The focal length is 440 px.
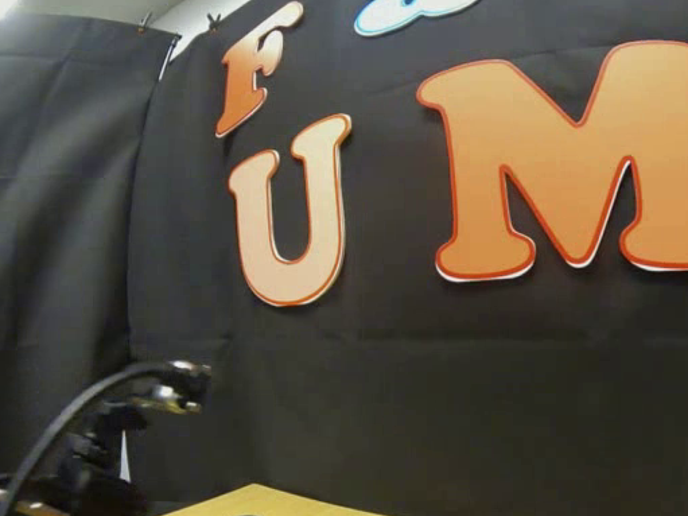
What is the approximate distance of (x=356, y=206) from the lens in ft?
2.005

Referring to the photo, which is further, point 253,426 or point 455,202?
point 253,426

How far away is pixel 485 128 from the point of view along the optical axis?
0.481m

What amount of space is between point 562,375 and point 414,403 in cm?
21.0

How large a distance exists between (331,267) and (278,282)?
0.408 ft

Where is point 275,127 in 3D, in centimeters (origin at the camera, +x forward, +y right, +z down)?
(74.8, -13.1, -27.1)

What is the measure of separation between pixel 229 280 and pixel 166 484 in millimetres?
497

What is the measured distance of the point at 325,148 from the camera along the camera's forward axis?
0.657 meters

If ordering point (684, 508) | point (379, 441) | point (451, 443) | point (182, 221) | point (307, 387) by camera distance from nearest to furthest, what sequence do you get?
point (684, 508) < point (451, 443) < point (379, 441) < point (307, 387) < point (182, 221)

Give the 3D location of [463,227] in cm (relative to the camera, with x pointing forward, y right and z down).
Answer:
(49.8, 13.9, -4.5)

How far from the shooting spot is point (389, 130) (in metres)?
0.580

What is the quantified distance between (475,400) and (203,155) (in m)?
0.746

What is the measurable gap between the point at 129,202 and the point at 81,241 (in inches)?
6.19

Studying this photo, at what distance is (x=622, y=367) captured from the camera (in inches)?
14.48

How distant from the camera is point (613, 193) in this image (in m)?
0.379

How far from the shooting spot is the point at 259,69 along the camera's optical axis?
2.664 feet

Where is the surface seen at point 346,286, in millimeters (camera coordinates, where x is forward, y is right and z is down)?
(616, 4, 45)

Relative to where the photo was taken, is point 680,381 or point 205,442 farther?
point 205,442

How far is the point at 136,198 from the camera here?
36.45 inches

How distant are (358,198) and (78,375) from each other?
70.8cm

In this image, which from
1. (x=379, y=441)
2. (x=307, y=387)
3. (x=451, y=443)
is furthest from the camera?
(x=307, y=387)

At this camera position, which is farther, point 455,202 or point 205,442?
point 205,442

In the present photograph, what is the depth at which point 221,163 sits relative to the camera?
84.2 centimetres
